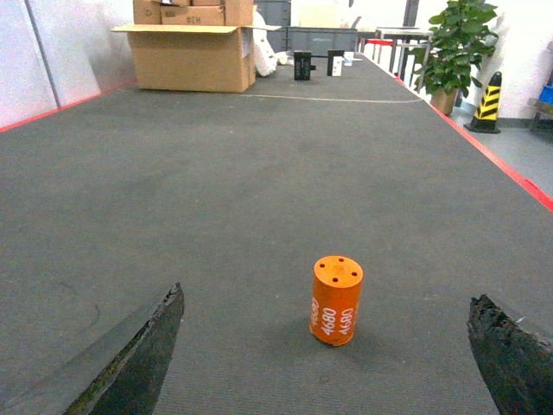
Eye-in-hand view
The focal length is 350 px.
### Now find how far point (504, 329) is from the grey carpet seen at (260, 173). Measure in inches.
Around 25.6 in, point to point.

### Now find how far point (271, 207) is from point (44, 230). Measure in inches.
Around 13.9 in, point to point.

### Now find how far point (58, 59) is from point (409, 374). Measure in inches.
Around 56.5 in, point to point.

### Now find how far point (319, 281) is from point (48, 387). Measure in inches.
Around 10.2 in, point to point.

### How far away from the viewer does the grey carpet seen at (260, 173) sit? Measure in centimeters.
Roughly 71.4 cm from the viewpoint.

